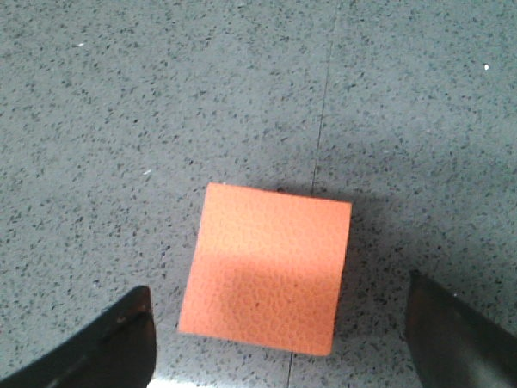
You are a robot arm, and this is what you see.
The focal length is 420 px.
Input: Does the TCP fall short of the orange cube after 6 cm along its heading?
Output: No
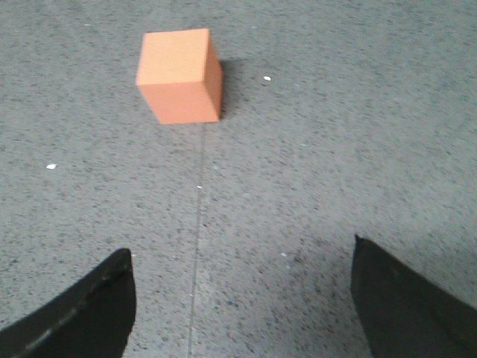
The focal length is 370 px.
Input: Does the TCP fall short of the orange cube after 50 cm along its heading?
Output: No
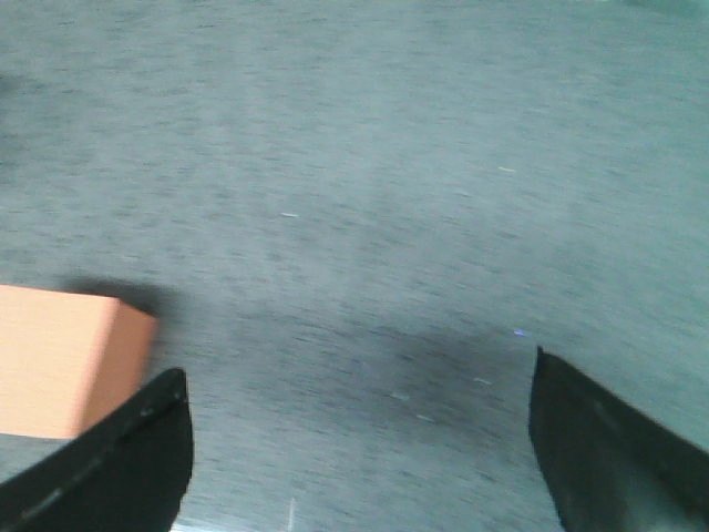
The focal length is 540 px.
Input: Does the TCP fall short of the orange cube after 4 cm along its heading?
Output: Yes
